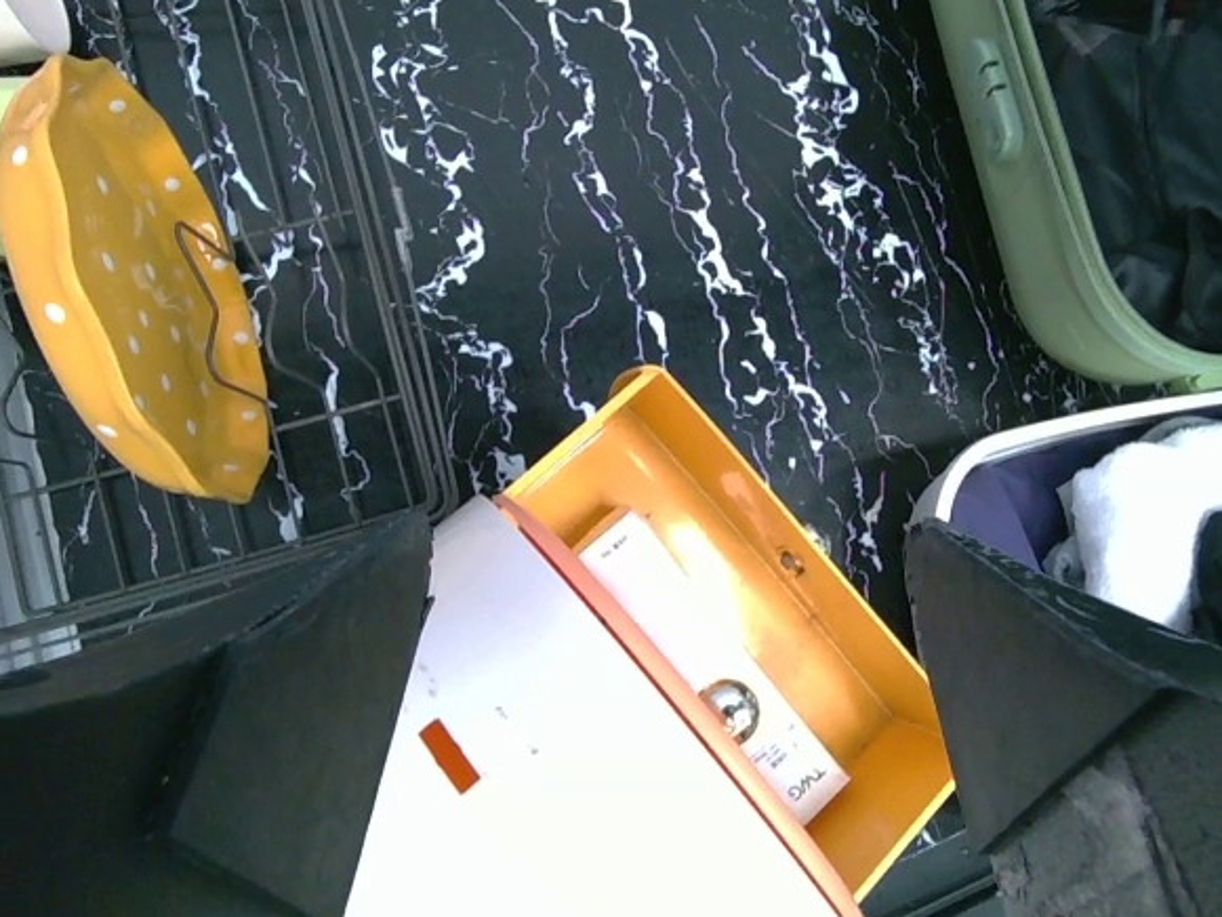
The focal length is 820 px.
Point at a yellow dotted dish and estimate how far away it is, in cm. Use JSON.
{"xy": [99, 190], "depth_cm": 34.0}
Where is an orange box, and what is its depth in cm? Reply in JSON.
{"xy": [653, 457], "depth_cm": 40.3}
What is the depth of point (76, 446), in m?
0.427
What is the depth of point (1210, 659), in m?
0.084
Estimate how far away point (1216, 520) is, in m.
0.484
